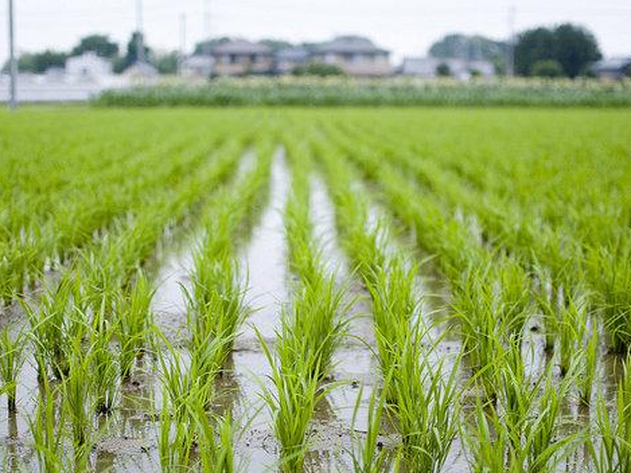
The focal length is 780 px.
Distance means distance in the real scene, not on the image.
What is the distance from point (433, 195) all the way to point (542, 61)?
55592mm

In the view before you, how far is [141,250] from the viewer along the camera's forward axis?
16.7 ft

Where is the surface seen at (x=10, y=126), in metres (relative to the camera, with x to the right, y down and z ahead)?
(-6.67, -2.40, 16.97)

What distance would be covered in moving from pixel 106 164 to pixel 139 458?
780cm

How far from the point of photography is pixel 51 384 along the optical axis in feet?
9.93

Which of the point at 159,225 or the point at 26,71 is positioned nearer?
the point at 159,225

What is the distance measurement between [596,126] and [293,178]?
43.1ft

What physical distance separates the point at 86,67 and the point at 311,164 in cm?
6754

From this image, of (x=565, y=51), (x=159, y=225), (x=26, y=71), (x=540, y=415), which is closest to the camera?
(x=540, y=415)

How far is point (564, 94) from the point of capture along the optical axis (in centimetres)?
3875

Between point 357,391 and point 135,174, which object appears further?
point 135,174

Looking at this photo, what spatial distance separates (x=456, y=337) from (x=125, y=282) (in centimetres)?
184

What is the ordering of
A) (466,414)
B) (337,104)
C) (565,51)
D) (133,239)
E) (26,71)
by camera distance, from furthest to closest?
1. (26,71)
2. (565,51)
3. (337,104)
4. (133,239)
5. (466,414)

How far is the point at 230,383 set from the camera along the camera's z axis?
3.15 meters

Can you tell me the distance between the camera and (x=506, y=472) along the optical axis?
2.15 m

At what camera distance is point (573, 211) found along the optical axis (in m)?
5.70

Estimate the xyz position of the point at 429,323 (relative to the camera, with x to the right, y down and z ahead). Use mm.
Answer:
(589, 447, 4027)

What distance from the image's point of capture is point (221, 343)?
2.72 m

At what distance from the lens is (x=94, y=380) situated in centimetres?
268

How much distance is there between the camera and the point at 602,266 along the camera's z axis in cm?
392

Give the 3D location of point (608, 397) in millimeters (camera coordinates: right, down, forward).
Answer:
(1131, 620, 3024)

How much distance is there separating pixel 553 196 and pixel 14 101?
26825 millimetres

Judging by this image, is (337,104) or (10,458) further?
(337,104)
